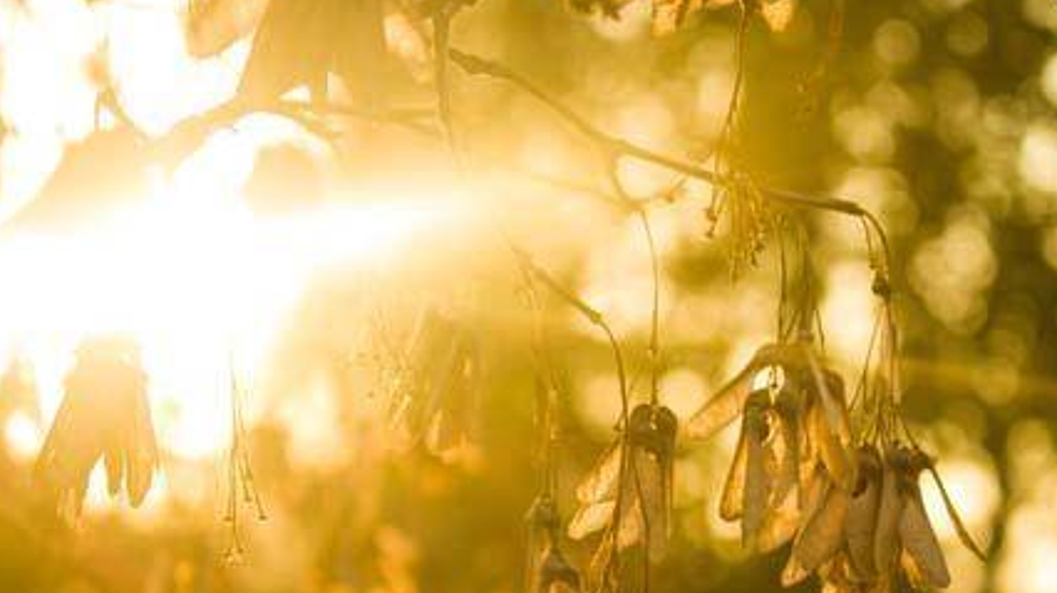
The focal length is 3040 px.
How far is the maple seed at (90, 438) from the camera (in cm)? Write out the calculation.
Edge pixels: (80, 345), (79, 513)
Real size ≈ 4.2 cm
Size in pixels = √((80 - 79)² + (513 - 345)²) = 168 px
Distance from the camera = focal length · real size / size in pixels = 3040 · 4.2 / 168 = 76.0 cm
